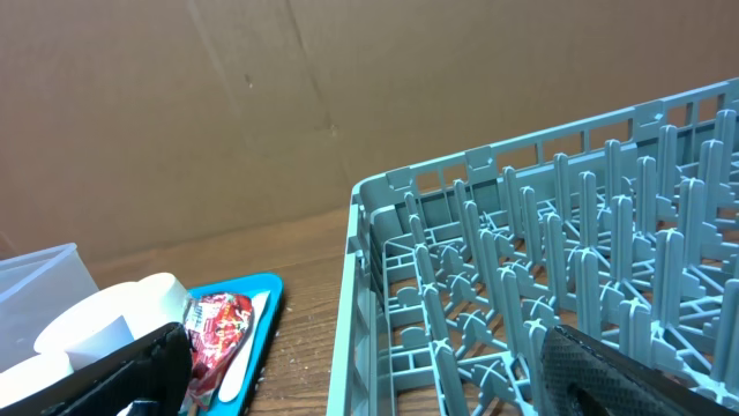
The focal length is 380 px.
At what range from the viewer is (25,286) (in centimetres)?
48.9

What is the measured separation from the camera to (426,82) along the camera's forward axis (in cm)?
54.8

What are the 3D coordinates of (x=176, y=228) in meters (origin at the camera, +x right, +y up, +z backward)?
(-0.366, -0.042, -0.719)

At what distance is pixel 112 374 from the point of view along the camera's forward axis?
0.067m

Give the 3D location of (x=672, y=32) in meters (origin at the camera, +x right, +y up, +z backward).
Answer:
(0.401, 0.227, -0.486)

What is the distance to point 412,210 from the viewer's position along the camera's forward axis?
16.89 inches

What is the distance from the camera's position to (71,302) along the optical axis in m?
0.563

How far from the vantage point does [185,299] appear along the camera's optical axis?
40.2 centimetres

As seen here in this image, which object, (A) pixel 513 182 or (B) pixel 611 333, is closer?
(B) pixel 611 333

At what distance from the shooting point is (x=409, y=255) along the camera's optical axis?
16.94 inches

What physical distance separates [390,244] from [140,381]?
37.8cm

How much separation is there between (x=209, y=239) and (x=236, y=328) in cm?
36.6

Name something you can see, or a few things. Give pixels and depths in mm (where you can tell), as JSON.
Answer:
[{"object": "rack wall", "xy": [370, 289]}, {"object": "wrapper", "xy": [214, 324], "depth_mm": 385}]

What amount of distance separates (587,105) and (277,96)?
18.10 inches

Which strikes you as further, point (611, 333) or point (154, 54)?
point (154, 54)

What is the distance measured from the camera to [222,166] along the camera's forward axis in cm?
64.7

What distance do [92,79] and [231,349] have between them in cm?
52.4

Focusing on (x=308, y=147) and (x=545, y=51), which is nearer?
(x=545, y=51)
